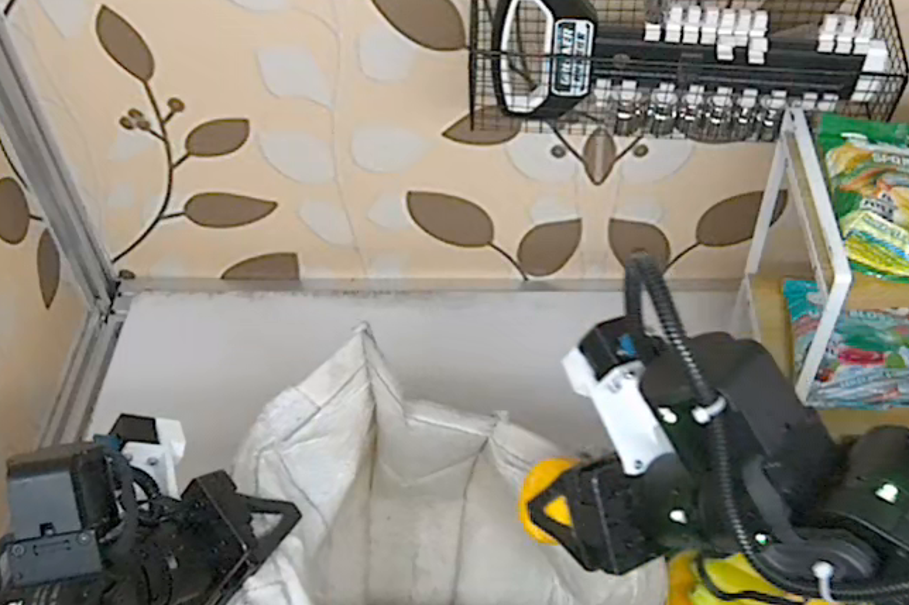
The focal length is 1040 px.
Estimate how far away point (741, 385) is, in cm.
50.9
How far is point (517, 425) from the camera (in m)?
0.785
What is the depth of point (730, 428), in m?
0.510
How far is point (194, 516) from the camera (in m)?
0.706
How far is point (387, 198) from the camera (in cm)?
116.6
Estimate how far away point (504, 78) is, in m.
0.870
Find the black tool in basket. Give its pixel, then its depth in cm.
(549, 50), 85.1 cm
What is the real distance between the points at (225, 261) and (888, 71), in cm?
77.9
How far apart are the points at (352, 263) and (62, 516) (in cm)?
67.4
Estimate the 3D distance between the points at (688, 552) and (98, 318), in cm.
92.8
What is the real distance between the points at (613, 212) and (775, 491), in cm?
72.2
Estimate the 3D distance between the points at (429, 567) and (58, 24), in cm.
64.0
